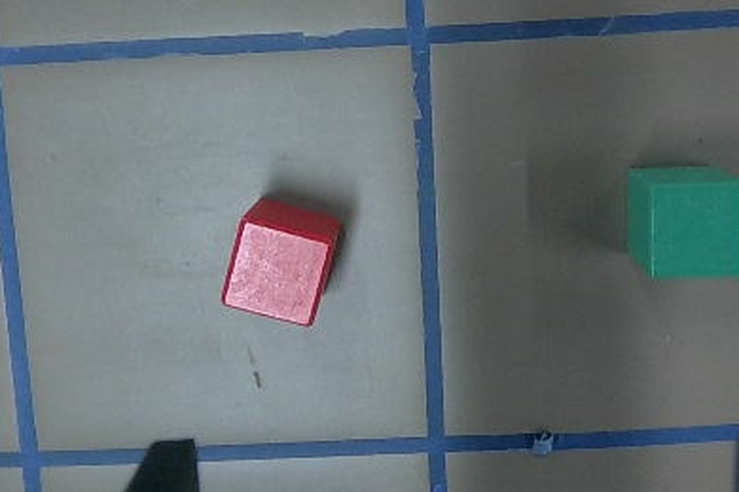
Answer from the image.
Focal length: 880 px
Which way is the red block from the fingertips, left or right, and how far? 0.070 meters to the left.
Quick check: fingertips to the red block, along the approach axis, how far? 0.289 meters.
